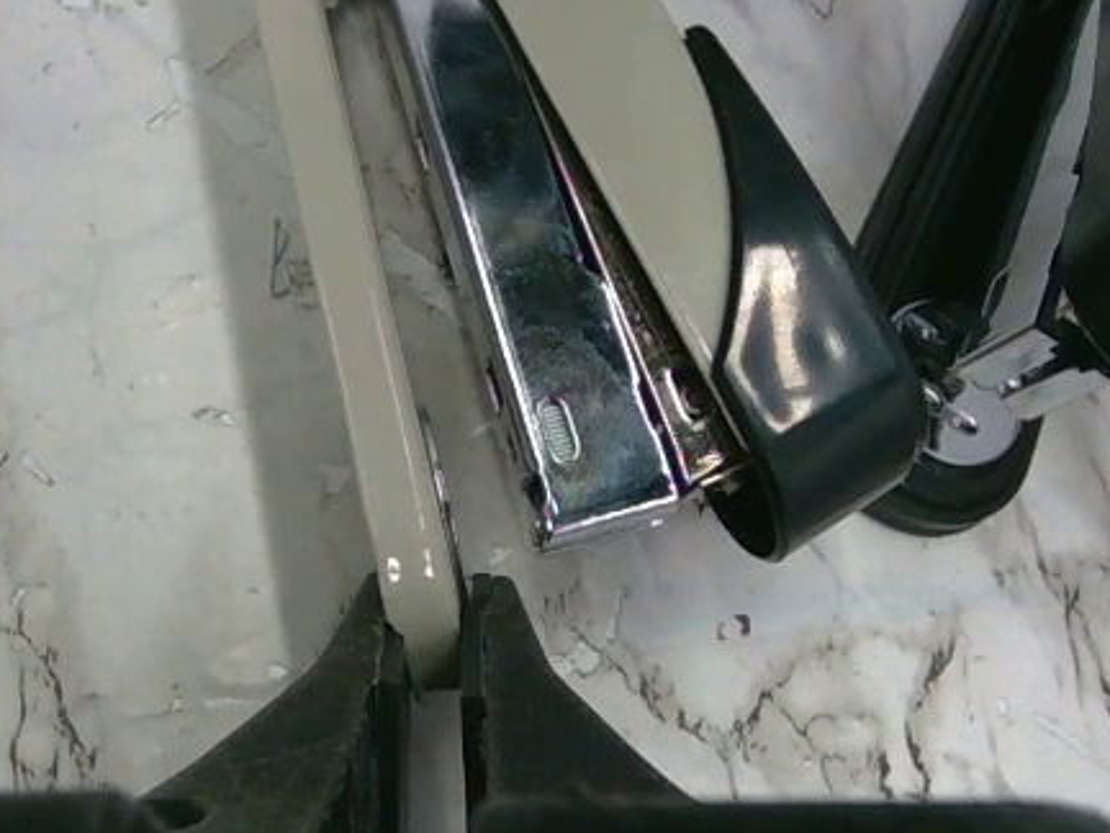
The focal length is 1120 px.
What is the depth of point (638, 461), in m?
0.134
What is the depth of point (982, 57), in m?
0.207
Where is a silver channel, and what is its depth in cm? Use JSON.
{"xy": [548, 309], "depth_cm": 13.8}
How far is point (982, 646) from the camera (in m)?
0.181
